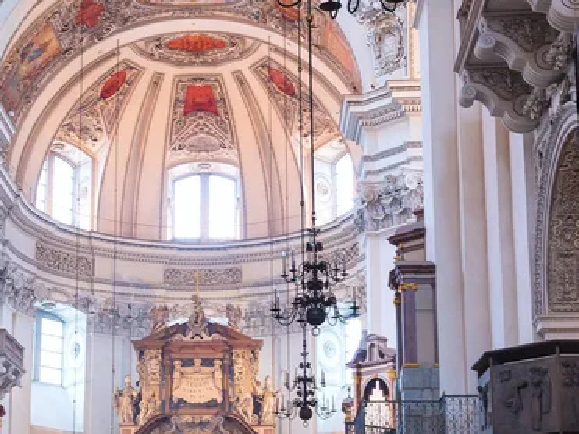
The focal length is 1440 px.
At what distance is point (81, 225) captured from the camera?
101 ft

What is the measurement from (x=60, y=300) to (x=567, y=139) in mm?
19858

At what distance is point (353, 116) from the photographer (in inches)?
957

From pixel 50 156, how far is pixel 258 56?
486 cm

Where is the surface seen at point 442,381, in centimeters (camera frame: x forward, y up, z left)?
(1423, -162, -151)

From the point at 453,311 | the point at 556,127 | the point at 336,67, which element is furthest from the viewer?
the point at 336,67

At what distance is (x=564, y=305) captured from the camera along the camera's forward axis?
455 inches

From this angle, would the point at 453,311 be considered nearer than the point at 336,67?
Yes

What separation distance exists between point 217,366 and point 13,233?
4802 millimetres

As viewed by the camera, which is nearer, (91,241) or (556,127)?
(556,127)

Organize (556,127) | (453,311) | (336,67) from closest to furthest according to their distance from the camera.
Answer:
(556,127)
(453,311)
(336,67)

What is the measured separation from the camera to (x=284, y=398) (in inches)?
1151

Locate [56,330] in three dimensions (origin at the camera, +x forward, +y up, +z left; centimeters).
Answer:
(3017, -236, 484)

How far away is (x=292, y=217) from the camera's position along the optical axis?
30.9 m

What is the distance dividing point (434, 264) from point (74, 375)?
1676 cm

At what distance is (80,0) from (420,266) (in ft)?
45.9

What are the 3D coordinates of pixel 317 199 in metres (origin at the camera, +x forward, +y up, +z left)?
(30.51, 0.38, -0.59)

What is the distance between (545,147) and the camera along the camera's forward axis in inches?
451

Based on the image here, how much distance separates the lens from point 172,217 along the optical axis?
3197cm

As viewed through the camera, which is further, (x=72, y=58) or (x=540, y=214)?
(x=72, y=58)

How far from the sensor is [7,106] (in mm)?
26458

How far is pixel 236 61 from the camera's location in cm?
3063

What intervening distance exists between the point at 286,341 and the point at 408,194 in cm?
736
